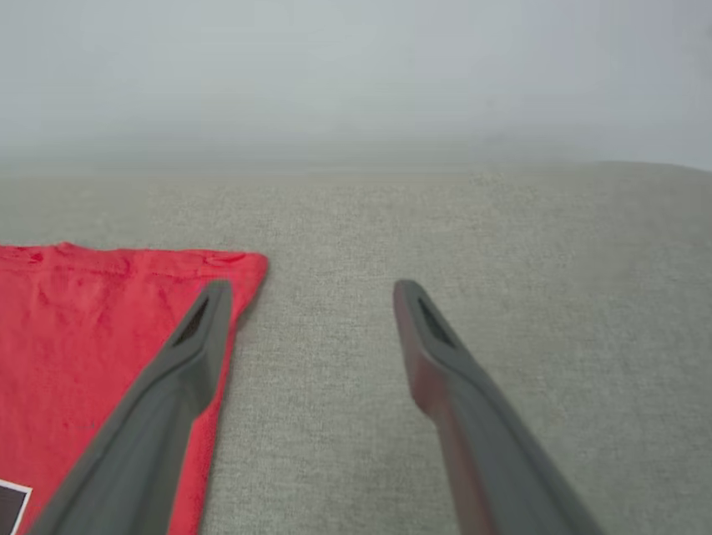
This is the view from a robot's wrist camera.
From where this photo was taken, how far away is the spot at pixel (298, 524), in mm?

Around 193 millimetres.

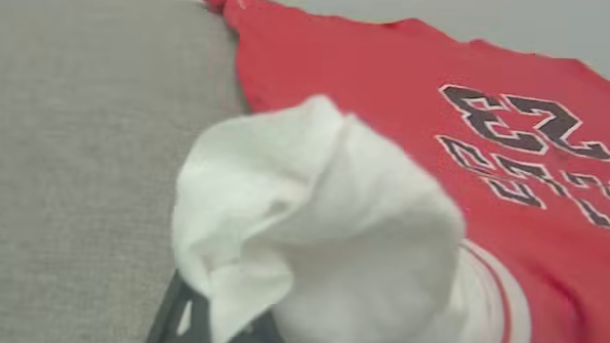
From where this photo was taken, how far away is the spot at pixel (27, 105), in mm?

Around 233 millimetres.

